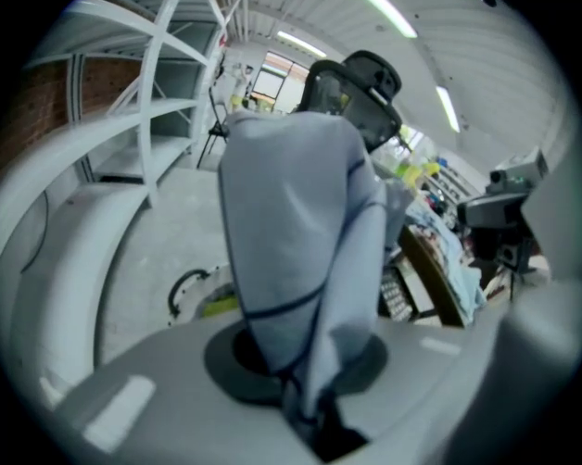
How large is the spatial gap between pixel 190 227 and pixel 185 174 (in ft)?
2.149

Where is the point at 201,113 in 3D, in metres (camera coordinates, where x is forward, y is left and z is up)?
(1.130, 1.015, 1.356)

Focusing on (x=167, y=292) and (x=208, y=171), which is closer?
(x=167, y=292)

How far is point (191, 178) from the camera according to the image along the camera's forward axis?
3.395 ft

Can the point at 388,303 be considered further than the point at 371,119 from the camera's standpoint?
Yes

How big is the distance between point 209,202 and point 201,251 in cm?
43.7

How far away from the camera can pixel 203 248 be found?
2.342 ft

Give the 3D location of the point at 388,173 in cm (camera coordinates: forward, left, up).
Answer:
(63.0, -52.6, 31.7)

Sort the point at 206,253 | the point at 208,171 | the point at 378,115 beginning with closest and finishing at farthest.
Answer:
1. the point at 378,115
2. the point at 206,253
3. the point at 208,171

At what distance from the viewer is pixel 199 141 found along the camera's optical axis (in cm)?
159.1

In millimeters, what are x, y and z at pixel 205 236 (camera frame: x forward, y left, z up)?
(767, 518, -26)

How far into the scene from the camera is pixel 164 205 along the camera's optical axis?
0.757m

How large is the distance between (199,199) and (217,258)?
52.8 centimetres

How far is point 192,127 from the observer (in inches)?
42.91

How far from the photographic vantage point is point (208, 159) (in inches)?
53.42

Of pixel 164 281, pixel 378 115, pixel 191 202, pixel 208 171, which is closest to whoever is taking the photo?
pixel 378 115

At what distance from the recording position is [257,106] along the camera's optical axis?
3571mm

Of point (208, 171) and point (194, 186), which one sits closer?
point (194, 186)

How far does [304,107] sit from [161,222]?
0.983 metres

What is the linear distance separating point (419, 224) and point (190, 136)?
2.012 m

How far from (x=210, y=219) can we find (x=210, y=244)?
7.86 inches

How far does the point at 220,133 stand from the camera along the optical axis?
100.1 centimetres

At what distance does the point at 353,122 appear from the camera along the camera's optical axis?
19.62 inches
